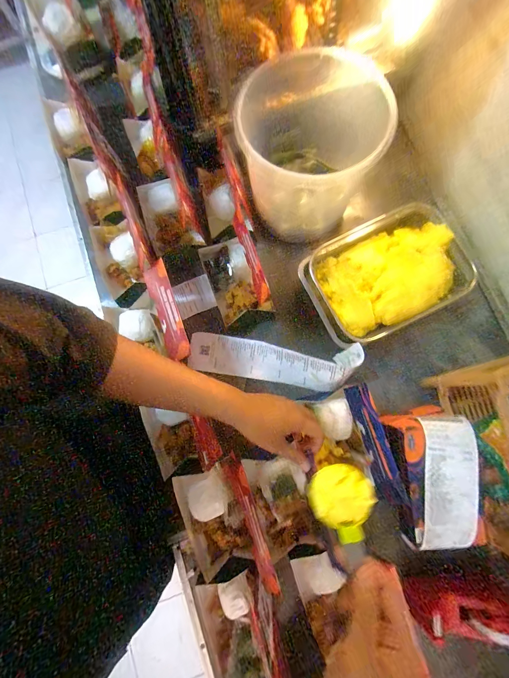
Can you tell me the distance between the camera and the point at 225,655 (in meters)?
0.492

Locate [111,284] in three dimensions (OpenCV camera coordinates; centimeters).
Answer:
(-30.2, -11.6, 63.9)

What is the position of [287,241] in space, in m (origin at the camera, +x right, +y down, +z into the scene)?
(0.074, -0.220, 0.680)

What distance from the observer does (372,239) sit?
2.024 ft

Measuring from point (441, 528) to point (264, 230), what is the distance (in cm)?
61.2

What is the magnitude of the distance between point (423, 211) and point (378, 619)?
657 millimetres

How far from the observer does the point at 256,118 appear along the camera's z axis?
1.947ft

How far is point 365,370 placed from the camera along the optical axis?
62.7 centimetres

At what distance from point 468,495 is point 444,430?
96mm

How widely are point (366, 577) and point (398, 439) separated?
25.8 cm

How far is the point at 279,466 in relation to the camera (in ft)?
1.720

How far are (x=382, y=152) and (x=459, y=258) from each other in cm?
26.4

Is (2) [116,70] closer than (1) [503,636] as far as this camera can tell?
No

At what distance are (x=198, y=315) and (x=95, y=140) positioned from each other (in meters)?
0.436

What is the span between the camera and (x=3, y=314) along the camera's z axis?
0.975 ft

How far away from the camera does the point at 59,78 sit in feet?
2.560

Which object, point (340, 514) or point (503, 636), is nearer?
point (340, 514)

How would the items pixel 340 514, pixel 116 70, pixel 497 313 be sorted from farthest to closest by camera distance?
pixel 116 70 > pixel 497 313 > pixel 340 514

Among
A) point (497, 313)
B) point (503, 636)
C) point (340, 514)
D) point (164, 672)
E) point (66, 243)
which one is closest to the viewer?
point (340, 514)

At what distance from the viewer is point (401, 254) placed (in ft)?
1.938

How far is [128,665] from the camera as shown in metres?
1.194

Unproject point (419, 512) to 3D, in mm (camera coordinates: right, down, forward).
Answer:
(254, 267, 463)

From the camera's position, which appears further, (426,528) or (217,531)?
(217,531)
